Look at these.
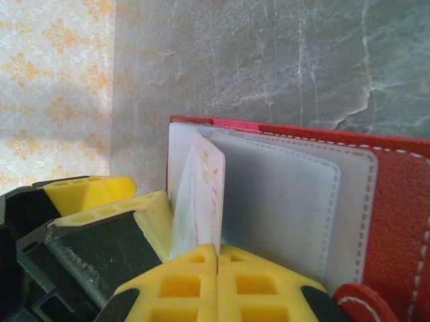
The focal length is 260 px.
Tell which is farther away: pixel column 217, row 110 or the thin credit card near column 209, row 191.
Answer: pixel column 217, row 110
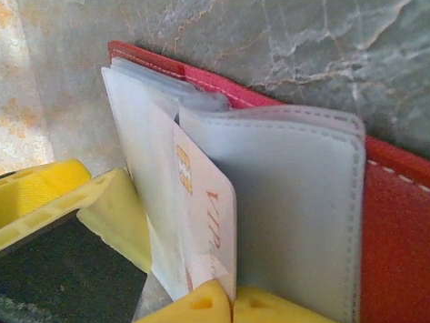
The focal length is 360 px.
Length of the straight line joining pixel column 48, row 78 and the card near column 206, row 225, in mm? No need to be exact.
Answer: 356
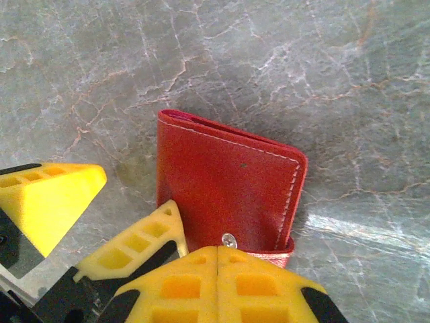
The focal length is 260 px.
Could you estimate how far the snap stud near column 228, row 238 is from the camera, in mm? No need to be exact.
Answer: 126
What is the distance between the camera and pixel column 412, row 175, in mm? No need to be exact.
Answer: 95
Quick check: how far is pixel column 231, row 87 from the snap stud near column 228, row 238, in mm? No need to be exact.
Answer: 72
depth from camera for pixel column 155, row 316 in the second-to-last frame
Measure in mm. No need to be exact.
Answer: 74
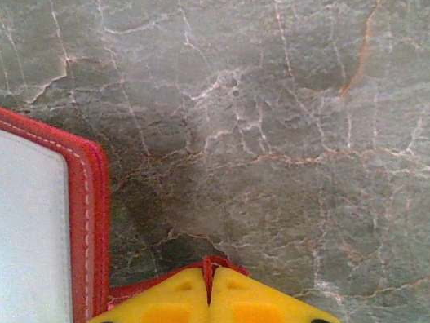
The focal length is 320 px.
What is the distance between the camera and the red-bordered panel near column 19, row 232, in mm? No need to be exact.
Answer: 96
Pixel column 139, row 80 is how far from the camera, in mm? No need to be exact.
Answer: 88
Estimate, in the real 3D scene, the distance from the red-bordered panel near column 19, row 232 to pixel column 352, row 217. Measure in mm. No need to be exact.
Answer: 98
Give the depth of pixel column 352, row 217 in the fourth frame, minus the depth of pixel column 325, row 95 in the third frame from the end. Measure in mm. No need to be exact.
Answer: 22
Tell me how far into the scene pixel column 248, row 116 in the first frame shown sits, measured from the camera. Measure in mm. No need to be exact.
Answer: 109
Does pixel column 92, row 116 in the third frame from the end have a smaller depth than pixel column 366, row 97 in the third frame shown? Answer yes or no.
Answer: no
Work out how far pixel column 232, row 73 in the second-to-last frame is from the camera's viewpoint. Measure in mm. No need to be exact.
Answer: 119
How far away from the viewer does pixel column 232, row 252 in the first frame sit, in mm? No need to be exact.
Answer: 84
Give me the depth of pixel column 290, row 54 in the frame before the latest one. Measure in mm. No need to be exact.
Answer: 104
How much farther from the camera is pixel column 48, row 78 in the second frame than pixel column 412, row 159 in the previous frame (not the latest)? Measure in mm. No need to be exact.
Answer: 289
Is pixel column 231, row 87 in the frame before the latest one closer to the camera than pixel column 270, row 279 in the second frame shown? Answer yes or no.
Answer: no
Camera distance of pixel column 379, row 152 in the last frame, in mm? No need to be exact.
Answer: 79
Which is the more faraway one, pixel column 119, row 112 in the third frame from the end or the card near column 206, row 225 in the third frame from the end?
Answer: pixel column 119, row 112 in the third frame from the end
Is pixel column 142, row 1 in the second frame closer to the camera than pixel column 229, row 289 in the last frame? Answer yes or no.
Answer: no
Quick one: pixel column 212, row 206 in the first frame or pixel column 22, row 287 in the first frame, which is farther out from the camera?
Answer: pixel column 22, row 287 in the first frame
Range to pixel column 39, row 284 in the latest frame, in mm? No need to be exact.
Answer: 98
